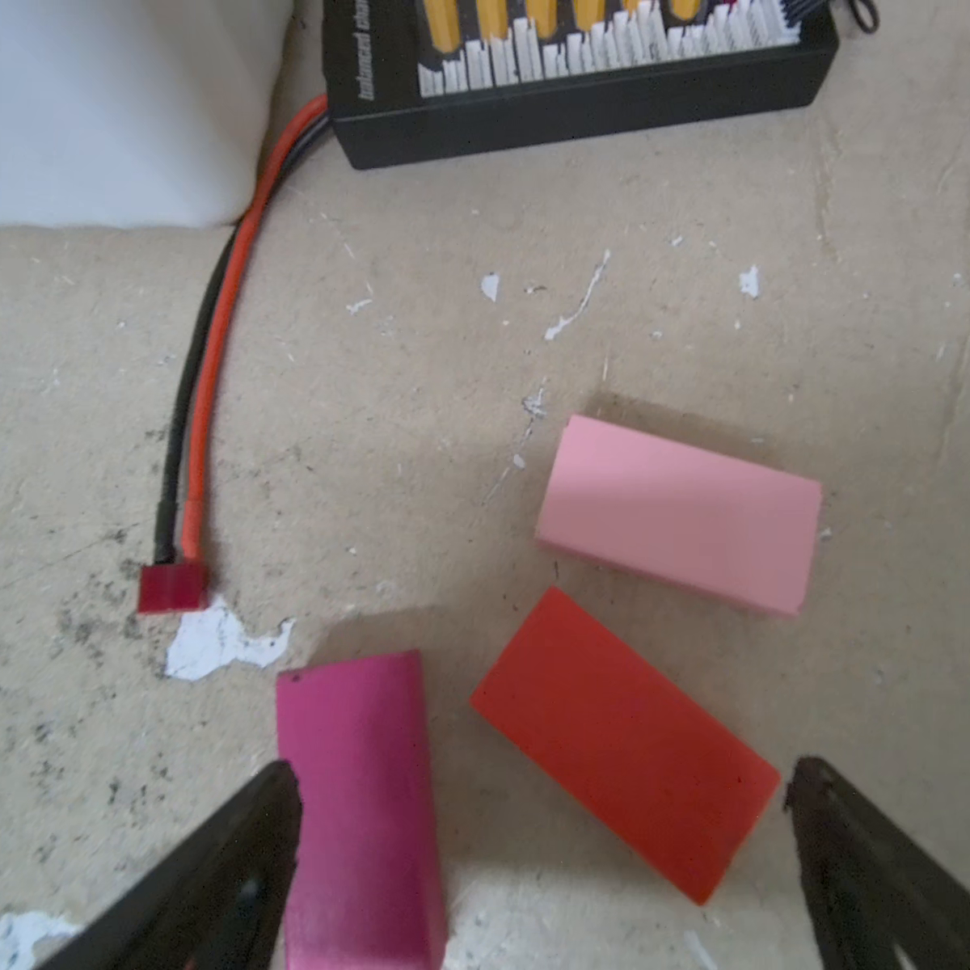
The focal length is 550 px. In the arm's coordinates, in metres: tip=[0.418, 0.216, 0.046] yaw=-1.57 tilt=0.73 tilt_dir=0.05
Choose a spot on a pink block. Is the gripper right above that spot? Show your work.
Pink block: pixel (680, 511)
Spot straight below the gripper: (540, 769)
Offset right in the image ≈ 0.032 m
Offset up in the image ≈ 0.050 m
Image right, in the arm's axes = (cos(yaw), sin(yaw)) = (cos(-1.57), sin(-1.57)) = (0.001, -1.000)
Image up, in the arm's axes = (-sin(yaw), cos(yaw)) = (1.000, 0.001)
Move = offset right · image right + offset up · image up = 0.032 · (0.001, -1.000) + 0.050 · (1.000, 0.001) = (0.050, -0.032) m
Target = tip + move = (0.418, 0.216) + (0.050, -0.032) = (0.468, 0.184) m
Length of the move = √(0.050² + (-0.032)²) = 0.059 m
Lined up (within 0.02 m)? 0.059 ≥ 0.02, so no
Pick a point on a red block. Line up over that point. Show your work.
Red block: pixel (627, 745)
Spot straight below the gripper: (540, 769)
Offset right in the image ≈ 0.018 m
Offset up in the image ≈ 0.004 m
Image right, in the arm's axes = (cos(yaw), sin(yaw)) = (cos(-1.57), sin(-1.57)) = (0.001, -1.000)
Image up, in the arm's axes = (-sin(yaw), cos(yaw)) = (1.000, 0.001)
Move = offset right · image right + offset up · image up = 0.018 · (0.001, -1.000) + 0.004 · (1.000, 0.001) = (0.004, -0.018) m
Target = tip + move = (0.418, 0.216) + (0.004, -0.018) = (0.422, 0.198) m
Length of the move = √(0.004² + (-0.018)²) = 0.018 m
Lined up to begin with (within 0.02 m)? 0.018 < 0.02, so yes
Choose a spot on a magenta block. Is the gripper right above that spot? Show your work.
Magenta block: pixel (360, 806)
Spot straight below the gripper: (540, 769)
Offset right in the image ≈ -0.037 m
Offset up in the image ≈ -0.007 m
Image right, in the arm's axes = (cos(yaw), sin(yaw)) = (cos(-1.57), sin(-1.57)) = (0.001, -1.000)
Image up, in the arm's axes = (-sin(yaw), cos(yaw)) = (1.000, 0.001)
Move = offset right · image right + offset up · image up = -0.037 · (0.001, -1.000) + (-0.007) · (1.000, 0.001) = (-0.007, 0.037) m
Target = tip + move = (0.418, 0.216) + (-0.007, 0.037) = (0.411, 0.253) m
Length of the move = √((-0.007)² + 0.037²) = 0.038 m
Lined up (within 0.02 m)? 0.038 ≥ 0.02, so no
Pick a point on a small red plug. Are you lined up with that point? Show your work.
Small red plug: pixel (175, 588)
Spot straight below the gripper: (540, 769)
Offset right in the image ≈ -0.086 m
Offset up in the image ≈ 0.035 m
Image right, in the arm's axes = (cos(yaw), sin(yaw)) = (cos(-1.57), sin(-1.57)) = (0.001, -1.000)
Image up, in the arm's axes = (-sin(yaw), cos(yaw)) = (1.000, 0.001)
Move = offset right · image right + offset up · image up = -0.086 · (0.001, -1.000) + 0.035 · (1.000, 0.001) = (0.035, 0.086) m
Target = tip + move = (0.418, 0.216) + (0.035, 0.086) = (0.453, 0.302) m
Length of the move = √(0.035² + 0.086²) = 0.093 m
Lined up (within 0.02 m)? 0.093 ≥ 0.02, so no
